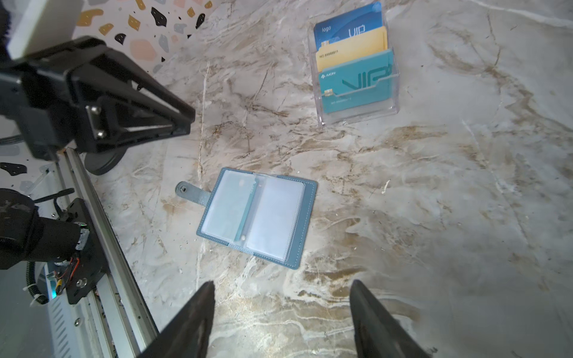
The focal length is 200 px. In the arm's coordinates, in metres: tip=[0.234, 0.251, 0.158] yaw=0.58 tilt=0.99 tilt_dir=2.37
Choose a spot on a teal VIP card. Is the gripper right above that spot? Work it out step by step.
Teal VIP card: at (353, 82)
Going straight down, the gripper lands at: (323, 290)
Error right in the image: about 0.069 m
Error up in the image: about 0.226 m
Image right, in the arm's axes = (cos(yaw), sin(yaw)) = (cos(0.58), sin(0.58)) = (0.836, 0.548)
Image up, in the arm's axes = (-sin(yaw), cos(yaw)) = (-0.548, 0.836)
Move = error right * image right + error up * image up = 0.069 * (0.836, 0.548) + 0.226 * (-0.548, 0.836) = (-0.066, 0.227) m
Goal = tip + move = (0.234, 0.251) + (-0.066, 0.227) = (0.168, 0.478) m
Distance to move = sqrt((-0.066)^2 + 0.227^2) = 0.236 m
Lined up (within 0.02 m)? 0.236 >= 0.02, so no
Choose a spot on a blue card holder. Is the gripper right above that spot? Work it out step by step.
Blue card holder: at (255, 218)
Going straight down, the gripper lands at: (323, 290)
Error right in the image: about -0.079 m
Error up in the image: about 0.079 m
Image right, in the arm's axes = (cos(yaw), sin(yaw)) = (cos(0.58), sin(0.58)) = (0.836, 0.548)
Image up, in the arm's axes = (-sin(yaw), cos(yaw)) = (-0.548, 0.836)
Move = error right * image right + error up * image up = -0.079 * (0.836, 0.548) + 0.079 * (-0.548, 0.836) = (-0.109, 0.023) m
Goal = tip + move = (0.234, 0.251) + (-0.109, 0.023) = (0.125, 0.274) m
Distance to move = sqrt((-0.109)^2 + 0.023^2) = 0.111 m
Lined up (within 0.02 m)? 0.111 >= 0.02, so no
